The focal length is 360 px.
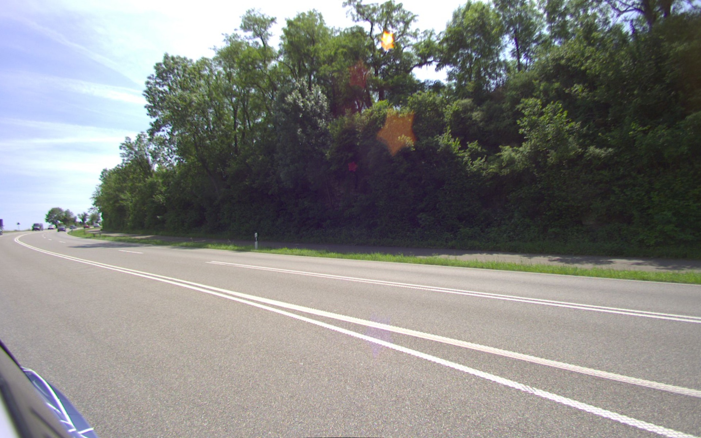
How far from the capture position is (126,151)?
181ft

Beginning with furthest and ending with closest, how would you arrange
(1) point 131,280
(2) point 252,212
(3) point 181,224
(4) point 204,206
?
(3) point 181,224, (4) point 204,206, (2) point 252,212, (1) point 131,280

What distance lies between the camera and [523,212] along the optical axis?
18692mm

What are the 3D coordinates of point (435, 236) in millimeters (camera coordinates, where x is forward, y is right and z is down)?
(21219, 5276, 1064)

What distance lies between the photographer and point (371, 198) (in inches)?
963

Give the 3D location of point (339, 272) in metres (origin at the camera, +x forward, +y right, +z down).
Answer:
(11.31, -0.17, 1.65)

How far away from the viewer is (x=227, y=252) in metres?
21.5

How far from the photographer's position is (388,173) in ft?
74.3

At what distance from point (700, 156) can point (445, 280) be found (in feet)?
51.6

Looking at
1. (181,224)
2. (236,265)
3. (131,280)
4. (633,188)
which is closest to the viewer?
(131,280)

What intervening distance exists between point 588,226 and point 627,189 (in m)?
2.50

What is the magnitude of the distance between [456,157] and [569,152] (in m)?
5.52

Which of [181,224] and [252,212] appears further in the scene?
[181,224]

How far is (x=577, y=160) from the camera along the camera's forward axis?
18498 millimetres

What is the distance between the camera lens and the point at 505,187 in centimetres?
2094

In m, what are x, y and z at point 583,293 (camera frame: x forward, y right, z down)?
(7.33, 4.81, 1.48)

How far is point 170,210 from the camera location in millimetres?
49787

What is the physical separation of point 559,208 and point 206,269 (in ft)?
51.2

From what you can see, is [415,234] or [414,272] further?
[415,234]

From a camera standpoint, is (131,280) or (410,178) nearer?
(131,280)

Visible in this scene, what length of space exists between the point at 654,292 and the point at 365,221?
1902cm

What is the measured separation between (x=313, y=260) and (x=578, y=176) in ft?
42.1

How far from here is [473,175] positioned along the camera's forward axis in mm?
19995
